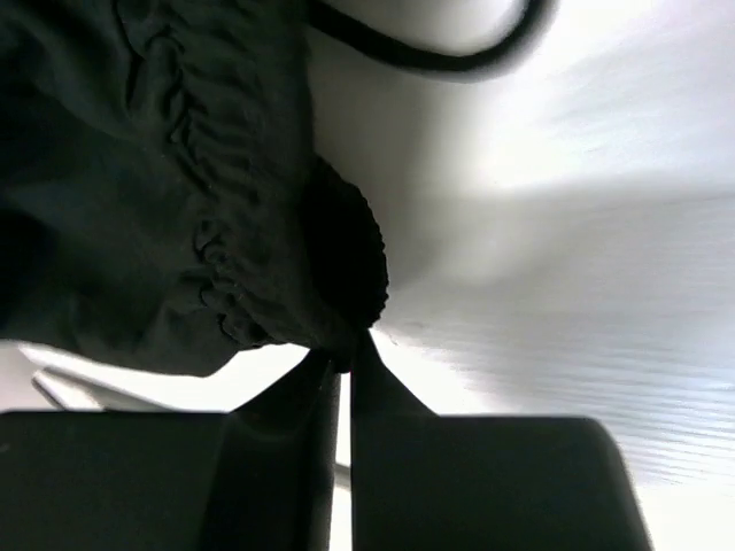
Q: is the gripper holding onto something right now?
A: Yes, its jaws are pinching a piece of dark fabric.
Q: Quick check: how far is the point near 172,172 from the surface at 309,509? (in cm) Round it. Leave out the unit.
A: 12
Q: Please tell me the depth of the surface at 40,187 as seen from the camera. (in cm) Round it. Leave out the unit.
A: 19
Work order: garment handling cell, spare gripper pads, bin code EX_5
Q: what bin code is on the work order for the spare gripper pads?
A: The bin code is EX_5.
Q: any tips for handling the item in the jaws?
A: Keep hold of the gathered edge and lift slowly so the fabric doesn't slip or snag.
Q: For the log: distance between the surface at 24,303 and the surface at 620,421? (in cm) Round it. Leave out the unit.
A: 25
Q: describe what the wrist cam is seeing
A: Two dark gripper jaws pinch the gathered edge of a dark cloth item above a pale surface, with a blurry black cable-like curve near the top.
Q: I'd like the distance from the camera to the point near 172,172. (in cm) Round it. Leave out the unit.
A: 15
